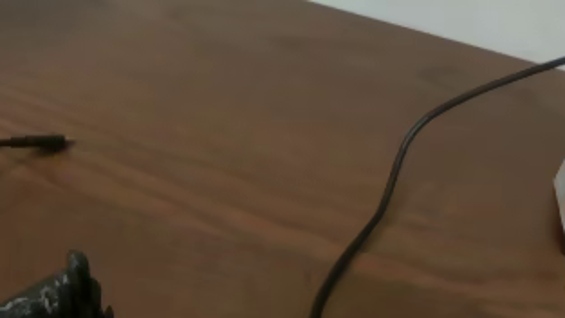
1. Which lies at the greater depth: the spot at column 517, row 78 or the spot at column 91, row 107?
The spot at column 517, row 78, I'd say.
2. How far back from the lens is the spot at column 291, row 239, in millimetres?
Somewhere near 340 millimeters.
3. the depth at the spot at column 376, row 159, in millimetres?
407 millimeters from the camera.
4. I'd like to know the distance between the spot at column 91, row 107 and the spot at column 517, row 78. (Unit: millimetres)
Roughly 360 millimeters.
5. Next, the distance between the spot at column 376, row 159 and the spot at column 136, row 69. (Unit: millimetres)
It comes to 197 millimeters.
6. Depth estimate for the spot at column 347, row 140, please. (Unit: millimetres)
I'd estimate 423 millimeters.
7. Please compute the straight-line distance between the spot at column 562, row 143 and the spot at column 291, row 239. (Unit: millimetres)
Looks like 253 millimeters.
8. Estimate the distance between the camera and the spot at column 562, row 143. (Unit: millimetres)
Maybe 450 millimeters.
